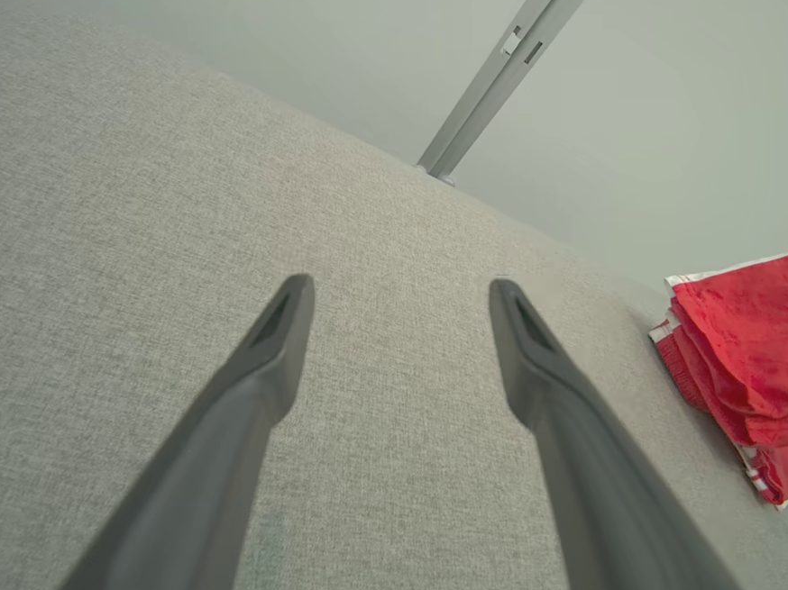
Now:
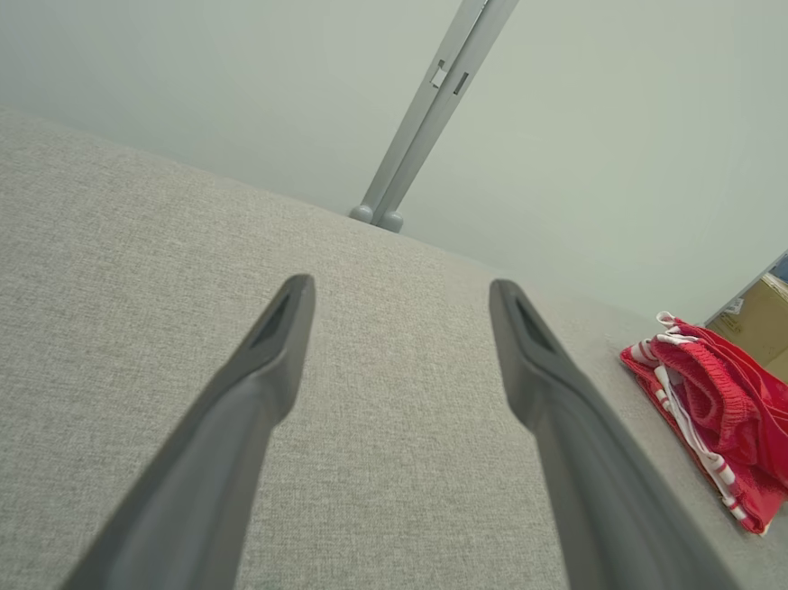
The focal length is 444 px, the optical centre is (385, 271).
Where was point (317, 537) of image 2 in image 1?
[393, 413]
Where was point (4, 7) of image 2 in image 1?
out of view
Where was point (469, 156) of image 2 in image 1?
[530, 127]
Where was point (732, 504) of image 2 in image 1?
[755, 476]
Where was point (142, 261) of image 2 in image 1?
[246, 166]
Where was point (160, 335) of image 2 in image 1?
[264, 229]
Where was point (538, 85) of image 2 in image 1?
[611, 62]
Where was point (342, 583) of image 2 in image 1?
[412, 452]
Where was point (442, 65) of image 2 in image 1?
[517, 31]
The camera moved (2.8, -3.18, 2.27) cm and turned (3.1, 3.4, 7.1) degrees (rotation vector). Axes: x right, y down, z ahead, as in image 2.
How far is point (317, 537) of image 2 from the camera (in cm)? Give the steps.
Same point in image 1: (393, 413)
Lens distortion: small
Without the rotation = (393, 413) rotated by (-3.1, -3.4, -7.1) degrees = (386, 439)
Disparity in y = 439 − 537 = -98 px
Pixels from centre = 439 − 271 = 168 px
Depth = (focal length × move down − pixels from centre × move ahead) ÷ disparity = (444 × (-3.18) − 168 × 2.27) ÷ (-98) = (-1411.92 − 381.36) ÷ (-98) = -1793.28 ÷ (-98) = 18.3 cm
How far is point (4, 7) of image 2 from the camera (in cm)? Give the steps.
Same point in image 1: out of view, so can't triangulate
Depth by eye ≈ 41.1 cm
